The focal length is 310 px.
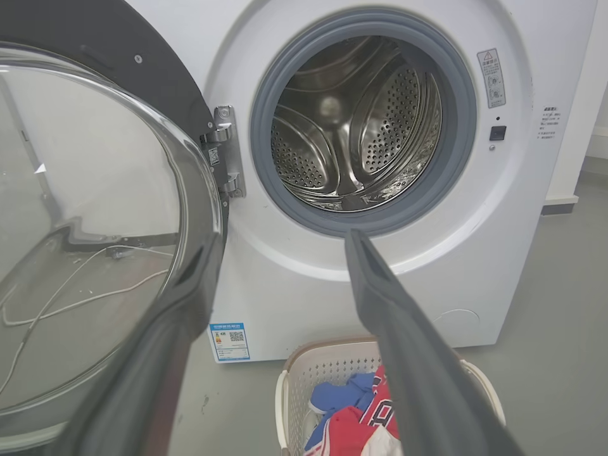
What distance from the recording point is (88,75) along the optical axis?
9.75 inches

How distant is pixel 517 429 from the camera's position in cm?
54.0

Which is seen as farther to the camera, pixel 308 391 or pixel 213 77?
pixel 308 391

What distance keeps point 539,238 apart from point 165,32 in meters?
1.248

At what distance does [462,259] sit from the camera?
56.5 cm

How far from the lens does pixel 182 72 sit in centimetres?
34.5

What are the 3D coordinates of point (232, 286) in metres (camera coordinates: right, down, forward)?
(-0.133, 0.109, 0.575)

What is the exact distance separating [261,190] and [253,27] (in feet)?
0.763

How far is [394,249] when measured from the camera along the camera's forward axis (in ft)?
1.867

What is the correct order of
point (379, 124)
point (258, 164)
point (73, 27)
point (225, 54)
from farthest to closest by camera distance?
point (379, 124), point (258, 164), point (225, 54), point (73, 27)

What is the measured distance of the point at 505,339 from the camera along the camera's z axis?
0.733m

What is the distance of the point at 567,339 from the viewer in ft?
2.351

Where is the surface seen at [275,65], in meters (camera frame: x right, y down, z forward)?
(-0.040, -0.228, 0.426)

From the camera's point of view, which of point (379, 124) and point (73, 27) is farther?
point (379, 124)

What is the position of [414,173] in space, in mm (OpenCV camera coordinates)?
(193, -96, 545)

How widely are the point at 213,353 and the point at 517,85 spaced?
28.74 inches

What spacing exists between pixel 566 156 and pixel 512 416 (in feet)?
3.266

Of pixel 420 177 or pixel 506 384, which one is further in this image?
pixel 506 384

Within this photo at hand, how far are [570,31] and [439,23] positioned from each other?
0.177m

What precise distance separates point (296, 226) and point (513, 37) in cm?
41.6

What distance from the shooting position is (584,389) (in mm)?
607

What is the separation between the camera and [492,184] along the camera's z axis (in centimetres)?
51.5

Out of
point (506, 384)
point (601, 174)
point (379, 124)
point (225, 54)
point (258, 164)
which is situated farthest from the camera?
point (601, 174)
